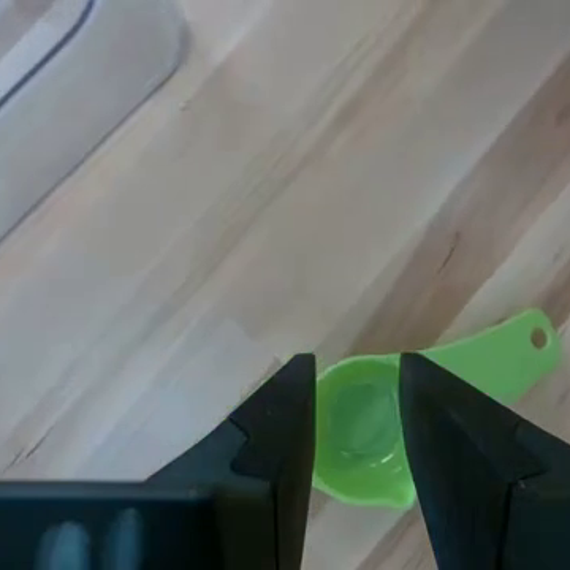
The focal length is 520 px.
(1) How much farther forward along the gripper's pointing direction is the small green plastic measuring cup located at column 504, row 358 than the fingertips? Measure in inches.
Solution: 4.5 in
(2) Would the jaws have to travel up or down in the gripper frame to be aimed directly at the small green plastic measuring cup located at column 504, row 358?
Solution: down
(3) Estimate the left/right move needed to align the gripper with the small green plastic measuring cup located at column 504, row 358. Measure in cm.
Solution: right 7.7 cm
